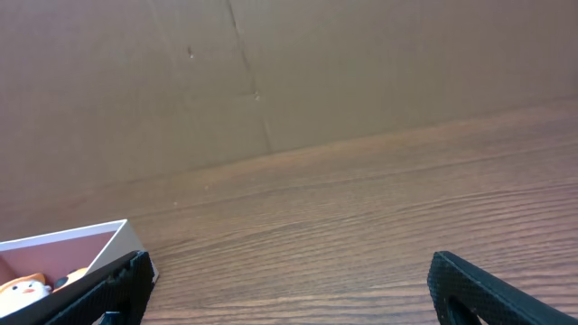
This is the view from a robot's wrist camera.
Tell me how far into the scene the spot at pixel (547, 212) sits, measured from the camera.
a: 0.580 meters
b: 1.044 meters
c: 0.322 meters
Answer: c
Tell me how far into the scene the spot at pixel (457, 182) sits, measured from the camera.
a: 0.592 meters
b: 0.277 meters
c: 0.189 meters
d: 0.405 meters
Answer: d
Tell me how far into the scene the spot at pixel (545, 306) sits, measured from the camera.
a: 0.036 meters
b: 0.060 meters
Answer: b
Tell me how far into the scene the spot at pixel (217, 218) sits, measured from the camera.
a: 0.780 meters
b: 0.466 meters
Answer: b
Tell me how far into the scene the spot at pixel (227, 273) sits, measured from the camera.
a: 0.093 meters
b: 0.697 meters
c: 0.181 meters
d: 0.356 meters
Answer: d
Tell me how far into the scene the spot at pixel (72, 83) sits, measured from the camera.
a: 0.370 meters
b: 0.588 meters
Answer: b
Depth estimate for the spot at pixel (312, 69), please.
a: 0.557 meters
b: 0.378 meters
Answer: a
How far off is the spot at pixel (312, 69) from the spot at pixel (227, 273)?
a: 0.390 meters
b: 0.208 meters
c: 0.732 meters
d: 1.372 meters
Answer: a
